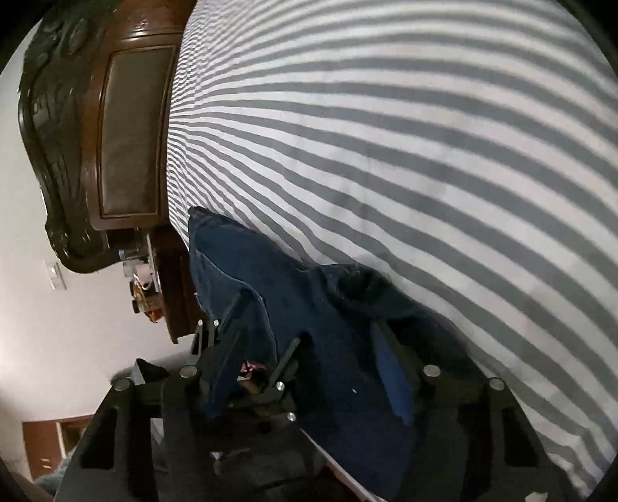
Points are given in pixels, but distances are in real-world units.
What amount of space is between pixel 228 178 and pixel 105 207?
2.621 feet

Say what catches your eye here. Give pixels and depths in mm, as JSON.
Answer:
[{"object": "jeans", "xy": [277, 278], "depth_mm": 185}]

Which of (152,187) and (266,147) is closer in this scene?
(266,147)

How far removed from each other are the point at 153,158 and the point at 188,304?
606mm

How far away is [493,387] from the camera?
0.189 feet

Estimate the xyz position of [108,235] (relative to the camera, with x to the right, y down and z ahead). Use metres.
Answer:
(-0.867, -0.076, 0.780)

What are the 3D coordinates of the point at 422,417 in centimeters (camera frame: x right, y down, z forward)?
(3.7, 5.3, 5.8)

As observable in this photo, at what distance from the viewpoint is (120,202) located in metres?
0.708

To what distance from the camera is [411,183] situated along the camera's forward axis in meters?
0.106

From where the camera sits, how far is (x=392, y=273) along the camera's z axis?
12.6 centimetres

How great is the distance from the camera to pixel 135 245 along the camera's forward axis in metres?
0.877

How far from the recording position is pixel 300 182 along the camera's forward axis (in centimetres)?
17.1

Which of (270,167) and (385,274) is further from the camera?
(270,167)

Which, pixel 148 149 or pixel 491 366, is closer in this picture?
pixel 491 366

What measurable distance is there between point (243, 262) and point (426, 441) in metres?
0.193

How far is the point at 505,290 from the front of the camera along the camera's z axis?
0.078 meters

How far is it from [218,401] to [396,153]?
0.134 meters

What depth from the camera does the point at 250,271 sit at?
0.672 feet
